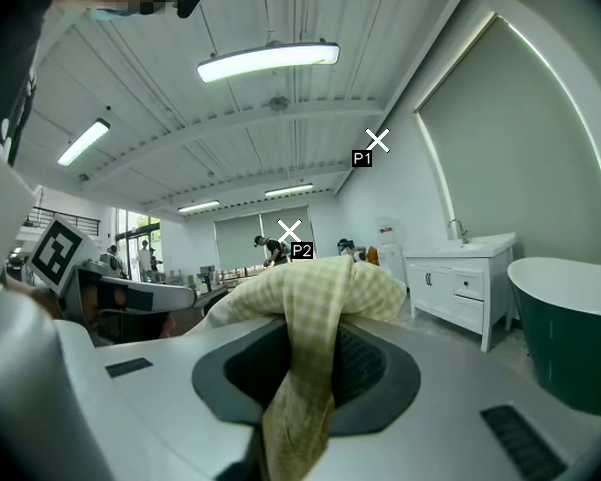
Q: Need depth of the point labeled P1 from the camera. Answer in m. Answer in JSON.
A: {"answer_m": 2.46}
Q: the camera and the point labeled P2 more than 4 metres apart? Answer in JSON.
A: {"answer": true}
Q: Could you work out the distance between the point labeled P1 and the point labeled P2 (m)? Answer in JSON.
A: {"answer_m": 3.28}
